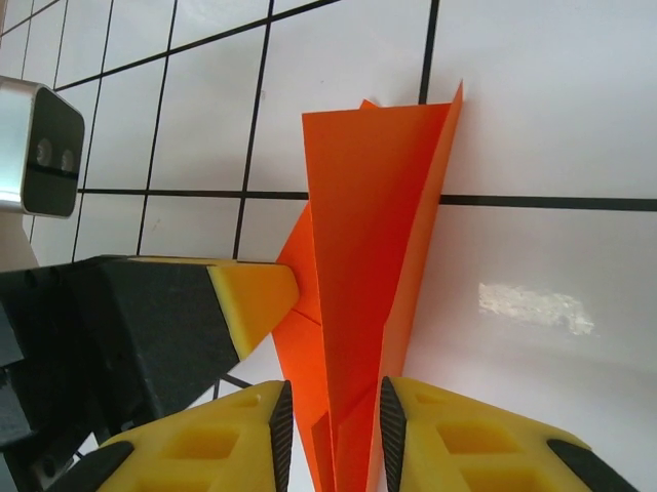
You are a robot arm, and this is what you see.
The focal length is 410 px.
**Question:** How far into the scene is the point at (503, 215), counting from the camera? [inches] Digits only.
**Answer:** 5.7

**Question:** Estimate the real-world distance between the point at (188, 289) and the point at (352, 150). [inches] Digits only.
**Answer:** 2.8

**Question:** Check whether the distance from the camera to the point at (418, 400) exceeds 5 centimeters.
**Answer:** yes

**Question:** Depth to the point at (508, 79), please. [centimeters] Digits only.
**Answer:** 14.8

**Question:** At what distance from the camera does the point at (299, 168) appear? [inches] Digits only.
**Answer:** 8.0

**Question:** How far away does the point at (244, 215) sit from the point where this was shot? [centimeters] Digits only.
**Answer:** 22.3

